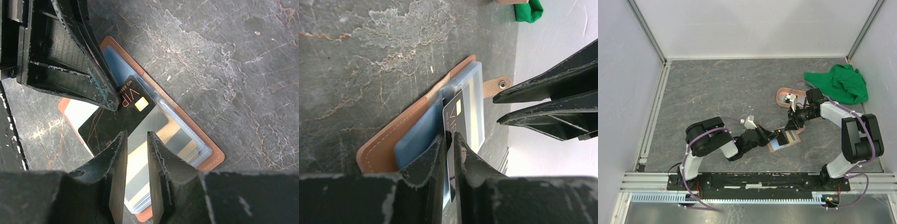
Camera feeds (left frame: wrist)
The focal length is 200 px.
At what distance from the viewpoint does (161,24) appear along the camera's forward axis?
18.2 cm

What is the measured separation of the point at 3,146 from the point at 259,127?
32.5cm

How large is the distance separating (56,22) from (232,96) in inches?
5.88

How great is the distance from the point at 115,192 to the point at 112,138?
122 millimetres

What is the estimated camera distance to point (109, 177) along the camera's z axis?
6.8 centimetres

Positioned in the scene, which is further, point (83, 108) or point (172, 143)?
point (83, 108)

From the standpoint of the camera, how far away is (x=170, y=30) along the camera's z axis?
0.179 meters

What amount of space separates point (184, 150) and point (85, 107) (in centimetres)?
11.4

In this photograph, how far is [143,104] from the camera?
7.17 inches

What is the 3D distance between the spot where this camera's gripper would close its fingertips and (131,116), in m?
0.041

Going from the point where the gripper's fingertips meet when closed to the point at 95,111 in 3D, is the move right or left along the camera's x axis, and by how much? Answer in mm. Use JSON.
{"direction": "left", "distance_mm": 46}

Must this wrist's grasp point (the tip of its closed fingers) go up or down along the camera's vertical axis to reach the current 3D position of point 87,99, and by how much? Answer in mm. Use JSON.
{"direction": "up", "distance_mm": 28}

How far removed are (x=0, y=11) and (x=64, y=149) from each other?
0.154 meters

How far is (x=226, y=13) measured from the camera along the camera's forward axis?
162 millimetres

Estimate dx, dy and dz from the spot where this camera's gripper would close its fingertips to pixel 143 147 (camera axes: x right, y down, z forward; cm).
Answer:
(0.3, 1.6, 4.0)

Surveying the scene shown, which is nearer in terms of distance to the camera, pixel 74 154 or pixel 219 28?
pixel 219 28

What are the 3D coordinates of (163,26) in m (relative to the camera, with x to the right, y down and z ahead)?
(0.013, -0.077, 0.182)

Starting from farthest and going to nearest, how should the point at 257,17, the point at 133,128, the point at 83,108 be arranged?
the point at 83,108, the point at 133,128, the point at 257,17

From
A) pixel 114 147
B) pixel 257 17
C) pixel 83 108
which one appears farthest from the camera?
pixel 83 108

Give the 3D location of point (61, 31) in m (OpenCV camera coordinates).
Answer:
(-0.069, -0.063, 0.154)

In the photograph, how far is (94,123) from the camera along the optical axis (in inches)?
8.02

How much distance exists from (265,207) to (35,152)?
0.930 feet

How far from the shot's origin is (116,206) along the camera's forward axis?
7.7 cm

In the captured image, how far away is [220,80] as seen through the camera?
0.545ft

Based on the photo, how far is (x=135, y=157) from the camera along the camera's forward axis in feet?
0.630

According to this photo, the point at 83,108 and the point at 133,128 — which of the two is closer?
the point at 133,128

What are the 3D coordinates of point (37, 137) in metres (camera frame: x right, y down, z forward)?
(-0.145, 0.034, 0.254)
